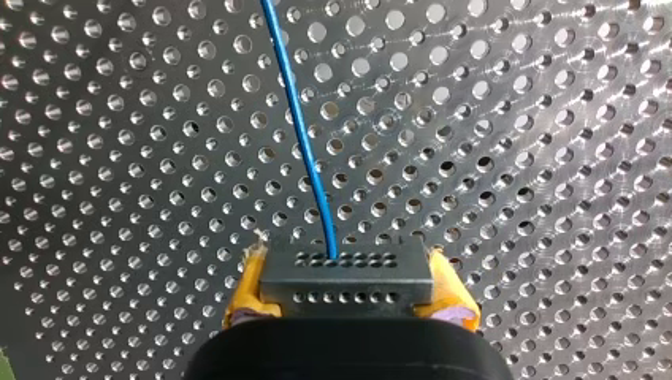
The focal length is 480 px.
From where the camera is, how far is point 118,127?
27.7 centimetres

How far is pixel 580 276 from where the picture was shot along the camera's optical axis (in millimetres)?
279

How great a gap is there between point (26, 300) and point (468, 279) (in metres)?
0.30

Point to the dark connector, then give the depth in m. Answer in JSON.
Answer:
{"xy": [344, 277], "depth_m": 0.110}

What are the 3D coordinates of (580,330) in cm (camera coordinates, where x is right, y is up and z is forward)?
(14.8, -7.7, 29.3)

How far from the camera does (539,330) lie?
29.5 centimetres

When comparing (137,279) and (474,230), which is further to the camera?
(137,279)

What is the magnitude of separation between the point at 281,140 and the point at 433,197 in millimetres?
92

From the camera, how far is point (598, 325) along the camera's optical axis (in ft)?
0.95

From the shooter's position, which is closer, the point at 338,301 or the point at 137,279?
the point at 338,301

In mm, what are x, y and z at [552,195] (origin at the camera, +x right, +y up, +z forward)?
(118, 4, 263)

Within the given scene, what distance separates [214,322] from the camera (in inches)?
12.58

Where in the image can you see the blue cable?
(306, 135)

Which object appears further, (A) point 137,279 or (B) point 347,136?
(A) point 137,279

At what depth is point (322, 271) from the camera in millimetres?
113

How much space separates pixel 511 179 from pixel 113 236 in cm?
24.4

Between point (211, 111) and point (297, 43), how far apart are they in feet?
0.20

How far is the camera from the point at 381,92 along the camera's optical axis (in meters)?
0.25

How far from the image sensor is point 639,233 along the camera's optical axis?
26.5 cm
